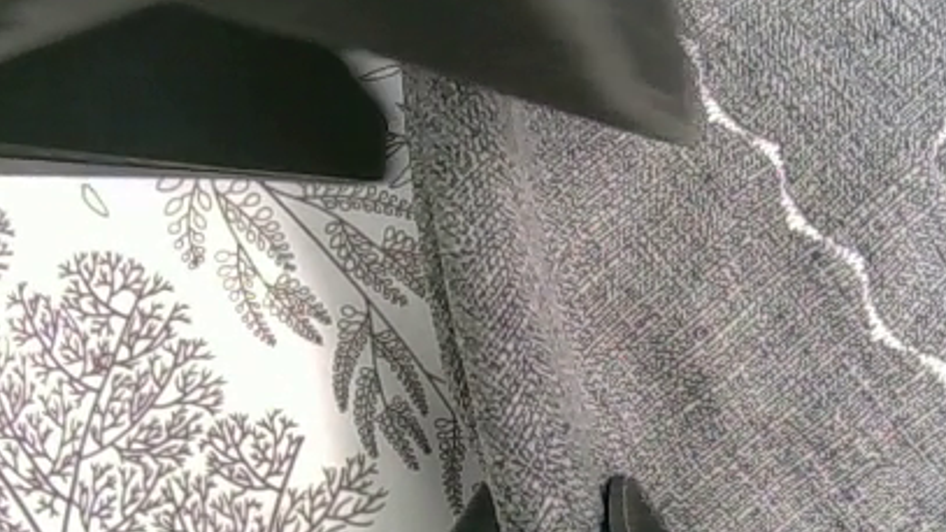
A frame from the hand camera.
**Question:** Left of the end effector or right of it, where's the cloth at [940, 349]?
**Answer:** right

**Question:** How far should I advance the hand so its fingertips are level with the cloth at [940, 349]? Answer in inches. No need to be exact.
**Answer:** 1 in

